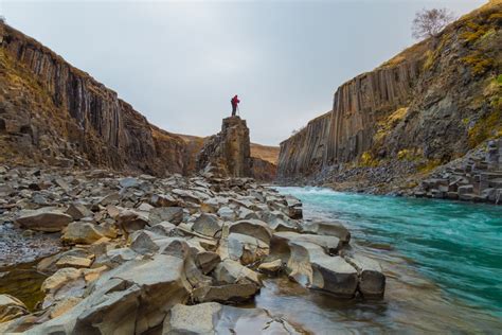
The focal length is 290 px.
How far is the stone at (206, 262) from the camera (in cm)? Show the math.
Opposite edges: (195, 260), (221, 260)
True size ≈ 28.4 cm
Apparent size = 221 − 195 = 26 px
Depth = focal length × true size ÷ apparent size = 290 × 28.4 ÷ 26 = 316.8 cm
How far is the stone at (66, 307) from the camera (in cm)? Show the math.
Opposite edges: (50, 318), (80, 298)
True size ≈ 29.3 cm
Apparent size = √((80 − 50)² + (318 − 298)²) = 36 px
Depth = focal length × true size ÷ apparent size = 290 × 29.3 ÷ 36 = 236.0 cm
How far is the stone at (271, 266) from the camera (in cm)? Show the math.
Opposite edges: (257, 269), (282, 263)
True size ≈ 31.9 cm
Apparent size = √((282 − 257)² + (269 − 263)²) = 26 px
Depth = focal length × true size ÷ apparent size = 290 × 31.9 ÷ 26 = 355.8 cm
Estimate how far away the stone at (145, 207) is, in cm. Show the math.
Opposite edges: (136, 208), (154, 207)
True size ≈ 39.4 cm
Apparent size = √((154 − 136)² + (208 − 207)²) = 18 px
Depth = focal length × true size ÷ apparent size = 290 × 39.4 ÷ 18 = 634.8 cm
